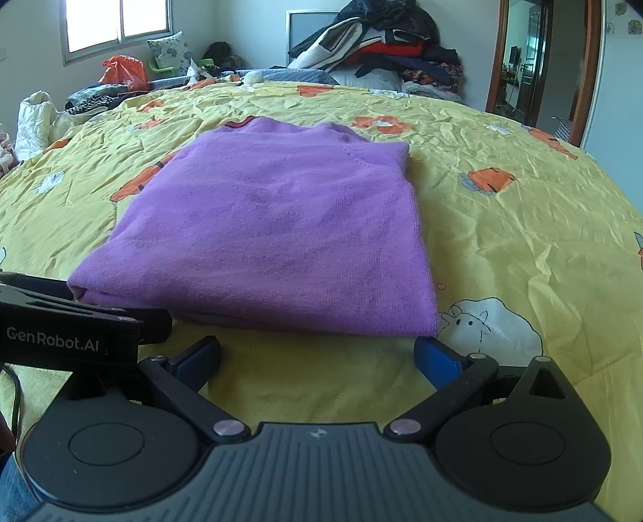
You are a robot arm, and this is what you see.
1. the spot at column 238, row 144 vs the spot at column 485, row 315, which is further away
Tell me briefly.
Probably the spot at column 238, row 144.
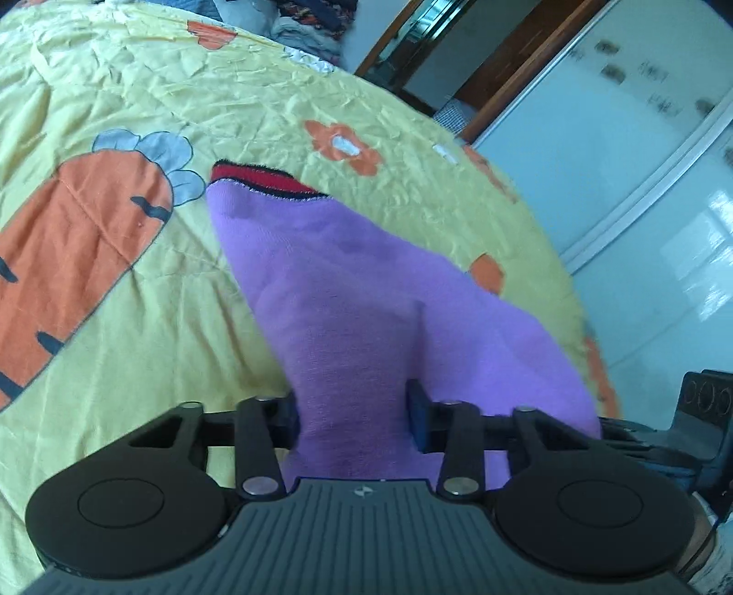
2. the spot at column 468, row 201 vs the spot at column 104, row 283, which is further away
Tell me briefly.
Probably the spot at column 468, row 201.
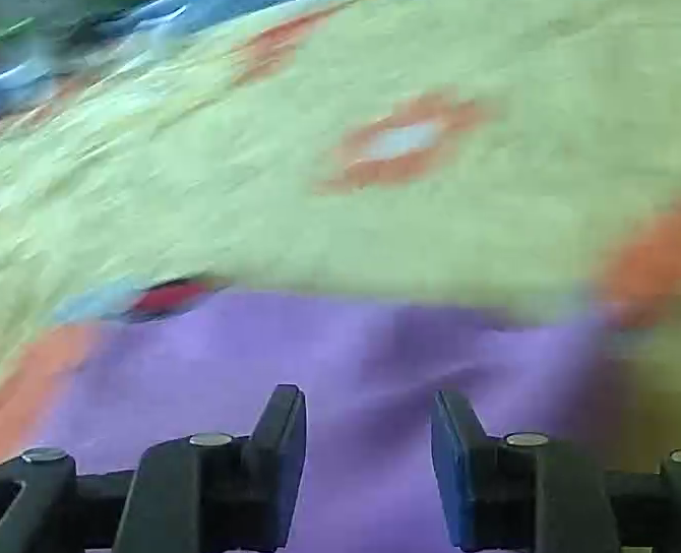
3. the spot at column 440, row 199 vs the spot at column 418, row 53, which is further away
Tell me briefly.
Probably the spot at column 418, row 53.
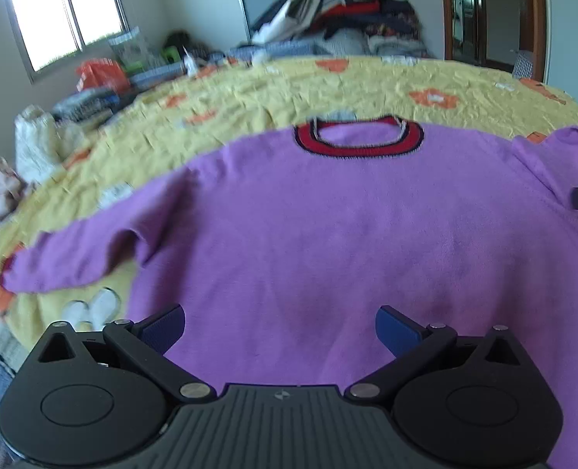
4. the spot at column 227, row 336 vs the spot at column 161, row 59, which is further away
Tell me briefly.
Probably the spot at column 161, row 59.
